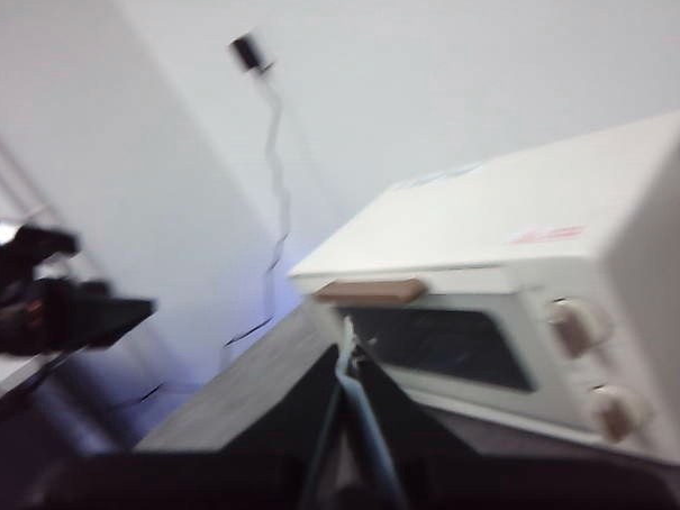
Find the distance between the oven at 507,282 and the camera. [cm] A rough figure will do. Number only. 34
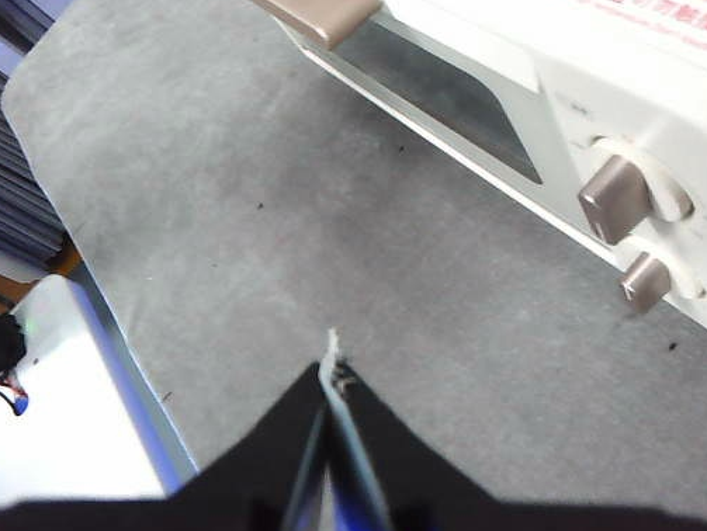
Find the distance between the point at 356,222 and the camera. [cm] A rough figure will do. Number only. 44
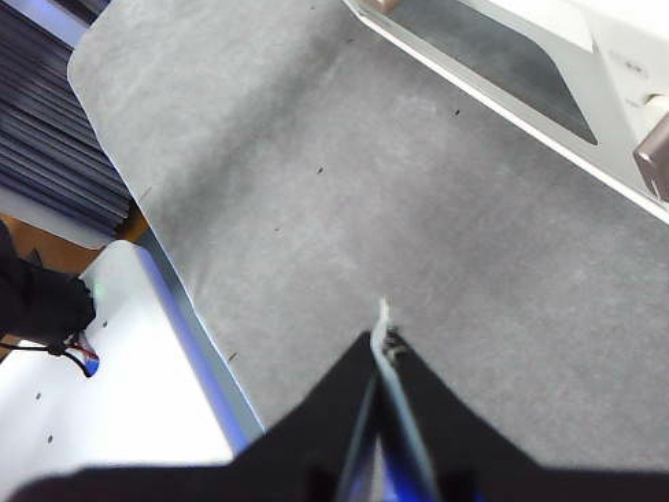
Find the distance between the tabletop at 385,231 and the camera. [cm] A rough figure will do. Number only. 44
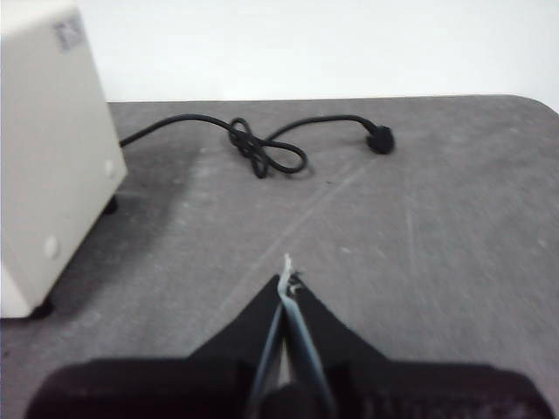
Find the distance between the point at 264,241 and the camera. [cm] A rough figure will do. Number only. 39
